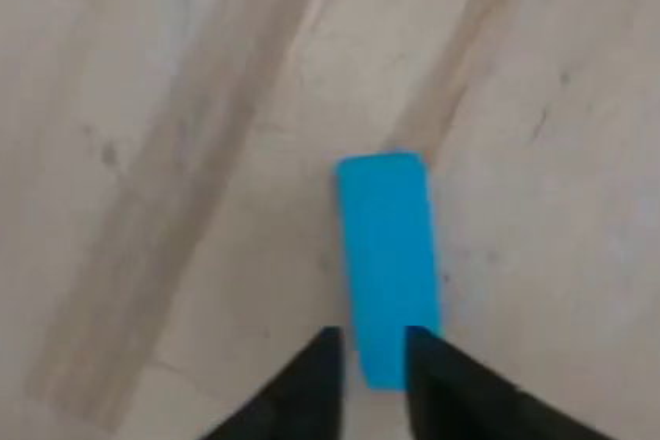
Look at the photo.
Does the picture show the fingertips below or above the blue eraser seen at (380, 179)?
below
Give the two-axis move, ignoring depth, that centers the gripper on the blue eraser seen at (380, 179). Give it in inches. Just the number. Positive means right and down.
0.1, -1.3
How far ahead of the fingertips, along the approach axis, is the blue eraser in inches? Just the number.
0.6
